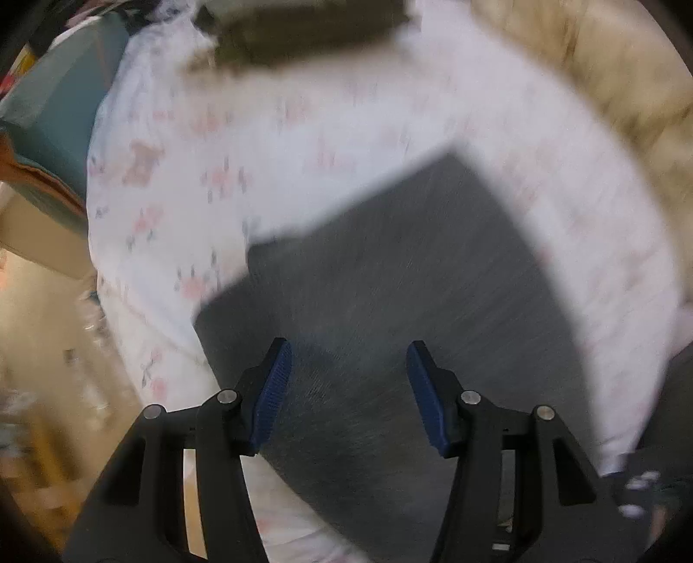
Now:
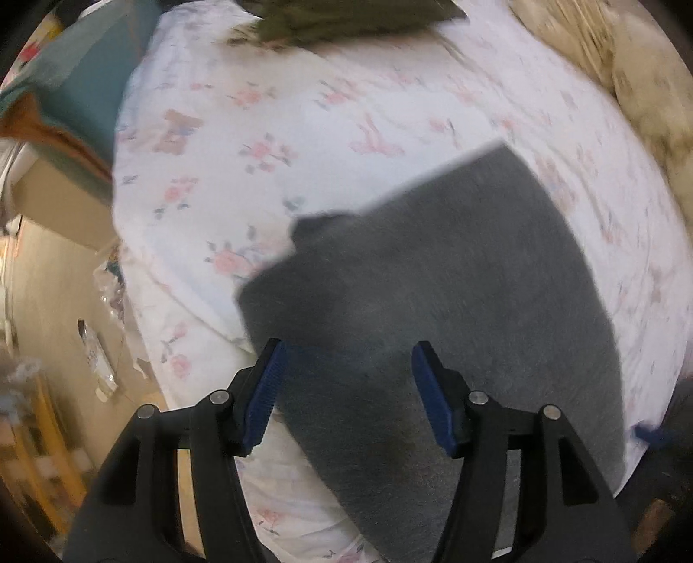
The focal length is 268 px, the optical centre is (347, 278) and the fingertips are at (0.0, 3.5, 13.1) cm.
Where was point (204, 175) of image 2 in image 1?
[169, 204]
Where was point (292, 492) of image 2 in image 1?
[272, 501]
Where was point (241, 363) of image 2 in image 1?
[212, 383]
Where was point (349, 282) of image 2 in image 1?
[298, 302]
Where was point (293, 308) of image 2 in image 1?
[244, 332]
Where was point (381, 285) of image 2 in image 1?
[331, 303]
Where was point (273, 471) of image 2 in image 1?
[252, 482]
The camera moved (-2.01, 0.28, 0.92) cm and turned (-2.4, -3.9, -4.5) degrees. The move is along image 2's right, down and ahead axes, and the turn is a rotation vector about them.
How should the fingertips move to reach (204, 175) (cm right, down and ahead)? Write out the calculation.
Match in image 1: (169, 204)
Lens distortion: too large to triangulate
Depth: about 21.6 cm
Right of the camera: about -13.7 cm
Down from the camera: about -9.8 cm
Offset = (right, down, depth) - fingertips = (-13.7, -9.8, 21.6) - (0.0, 3.5, 13.1) = (-13.7, -13.3, 8.5) cm
Between the fingers? no
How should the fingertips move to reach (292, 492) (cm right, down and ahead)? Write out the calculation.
Match in image 1: (272, 501)
Lens distortion: too large to triangulate
Depth: about 14.6 cm
Right of the camera: about -4.0 cm
Down from the camera: about 15.7 cm
Offset = (right, down, depth) - fingertips = (-4.0, 15.7, 14.6) - (0.0, 3.5, 13.1) = (-4.0, 12.2, 1.5) cm
Between the fingers? no
